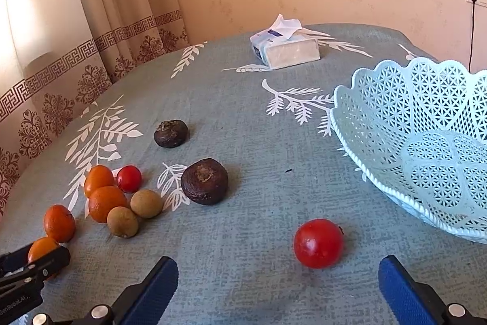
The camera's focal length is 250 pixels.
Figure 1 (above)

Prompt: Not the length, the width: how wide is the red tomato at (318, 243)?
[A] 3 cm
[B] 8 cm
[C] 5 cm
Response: A

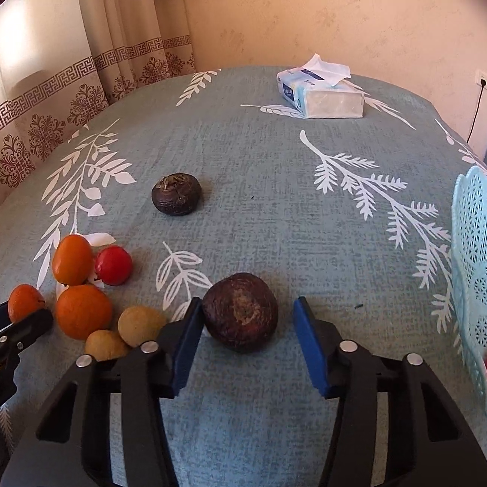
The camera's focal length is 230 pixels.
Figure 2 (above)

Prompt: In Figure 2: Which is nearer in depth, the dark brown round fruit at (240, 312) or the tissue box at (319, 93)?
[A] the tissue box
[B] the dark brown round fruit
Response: B

